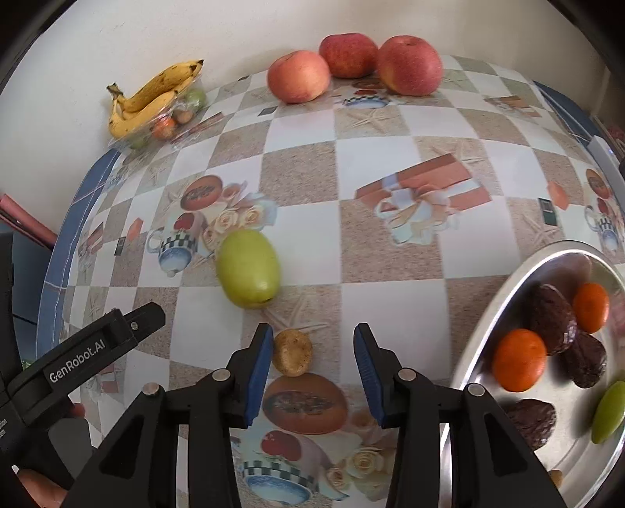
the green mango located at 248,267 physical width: 37 millimetres
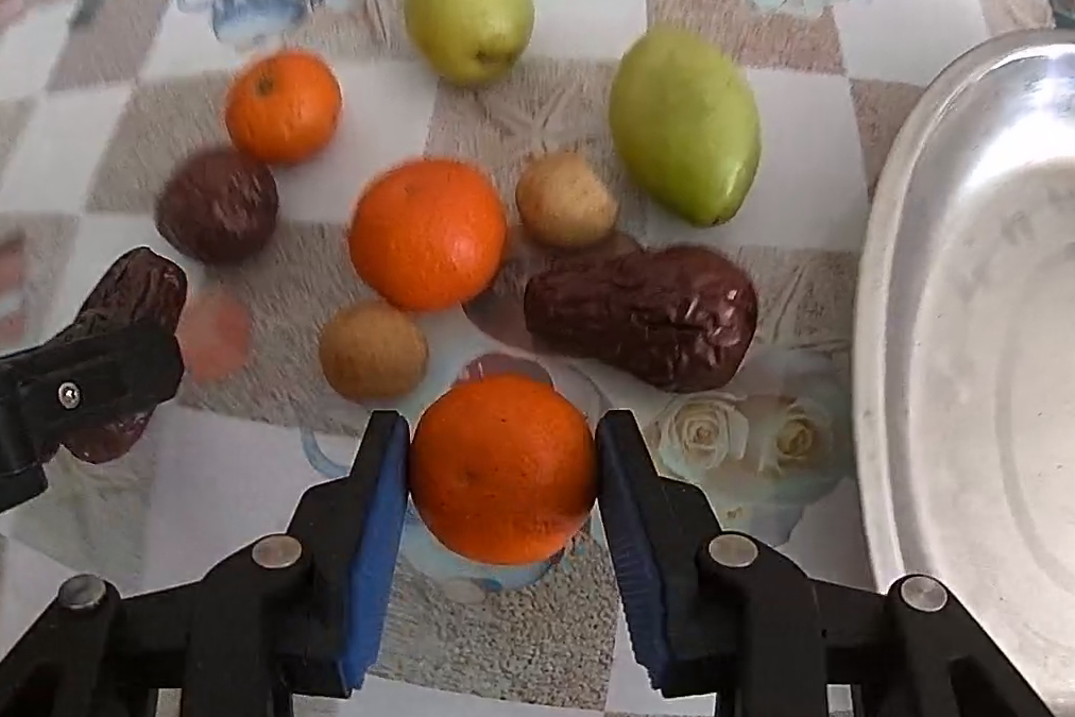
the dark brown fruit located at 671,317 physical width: 29 millimetres
